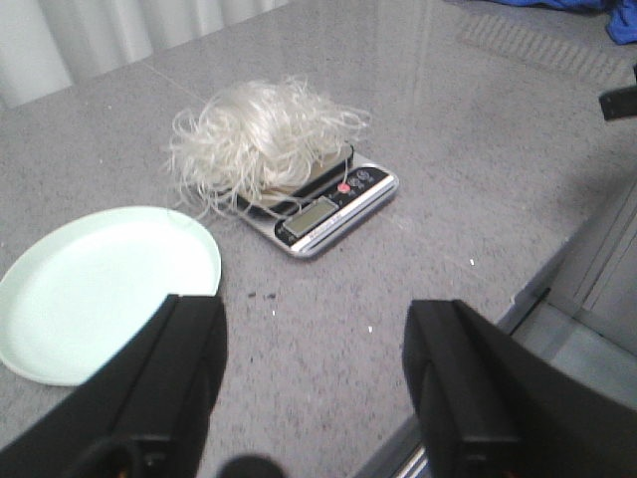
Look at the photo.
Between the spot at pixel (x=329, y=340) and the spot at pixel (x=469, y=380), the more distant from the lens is the spot at pixel (x=329, y=340).
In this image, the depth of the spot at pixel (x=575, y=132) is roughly 576mm.
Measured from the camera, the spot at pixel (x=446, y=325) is 102mm away.
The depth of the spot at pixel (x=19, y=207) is 512mm.
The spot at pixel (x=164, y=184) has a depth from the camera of 532mm.
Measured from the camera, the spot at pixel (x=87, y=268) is 442mm away.
